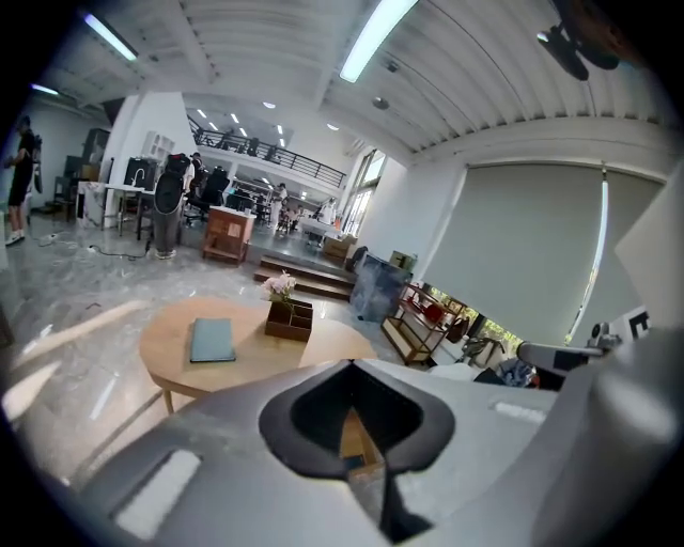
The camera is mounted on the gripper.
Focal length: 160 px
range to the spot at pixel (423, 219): 2.14 m.
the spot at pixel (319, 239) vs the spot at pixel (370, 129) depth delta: 2.63 m.
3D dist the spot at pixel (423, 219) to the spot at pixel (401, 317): 1.43 m.
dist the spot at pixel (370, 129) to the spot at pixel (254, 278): 3.00 m.
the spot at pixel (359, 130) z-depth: 2.14 m.
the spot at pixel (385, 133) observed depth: 2.21 m.
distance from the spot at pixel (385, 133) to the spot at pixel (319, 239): 3.28 m.
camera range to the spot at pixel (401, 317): 2.09 m.
